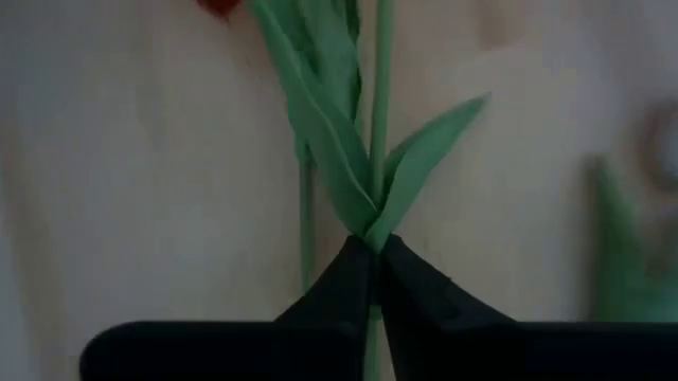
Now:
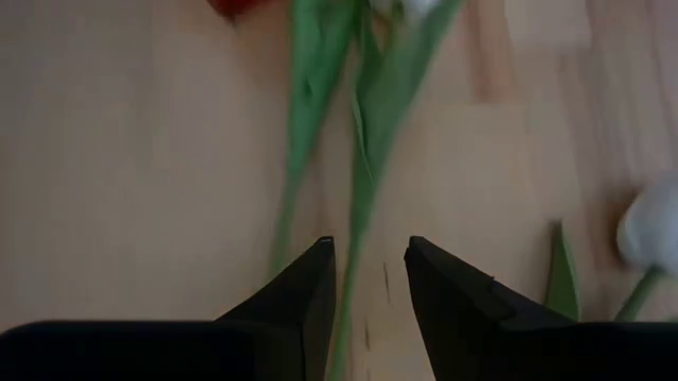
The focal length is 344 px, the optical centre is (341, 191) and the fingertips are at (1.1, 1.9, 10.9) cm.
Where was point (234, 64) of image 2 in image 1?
[234, 61]
